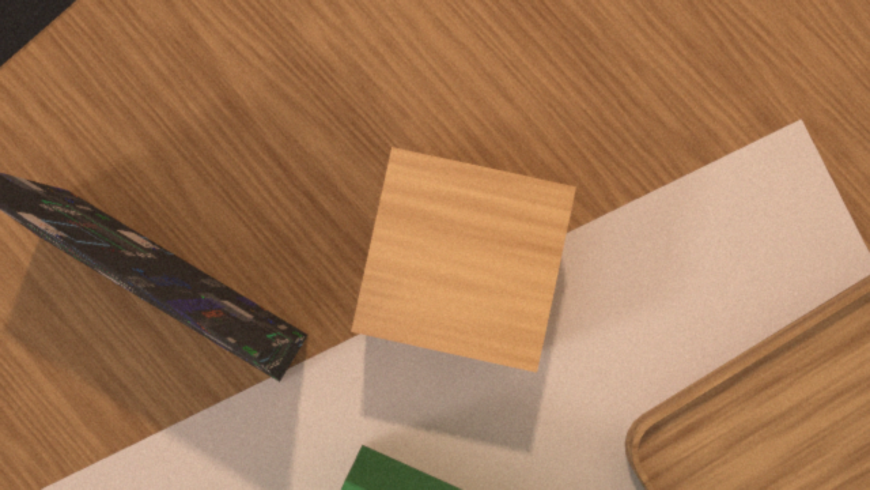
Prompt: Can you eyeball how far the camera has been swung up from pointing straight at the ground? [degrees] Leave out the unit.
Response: 3

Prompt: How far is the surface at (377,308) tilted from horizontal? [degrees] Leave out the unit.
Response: 0

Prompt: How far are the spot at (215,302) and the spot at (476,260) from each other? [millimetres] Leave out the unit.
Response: 69

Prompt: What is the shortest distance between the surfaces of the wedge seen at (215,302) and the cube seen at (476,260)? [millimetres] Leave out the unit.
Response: 18

